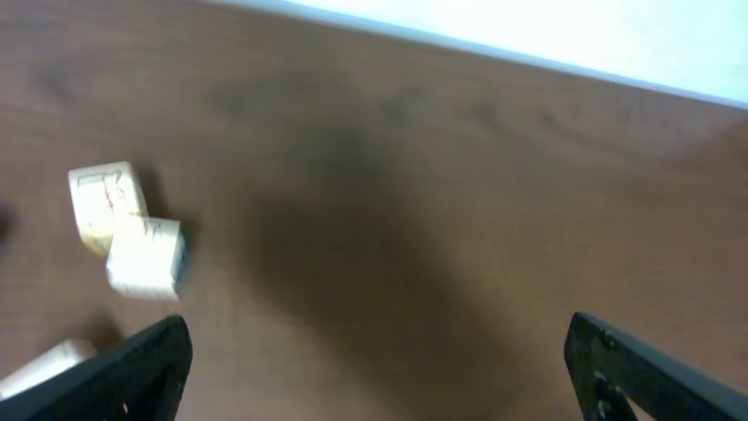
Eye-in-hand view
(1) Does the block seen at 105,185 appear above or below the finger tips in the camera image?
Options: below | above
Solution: above
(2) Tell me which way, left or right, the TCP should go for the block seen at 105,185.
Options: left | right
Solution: left
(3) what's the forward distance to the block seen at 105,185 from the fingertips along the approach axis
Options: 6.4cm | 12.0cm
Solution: 12.0cm
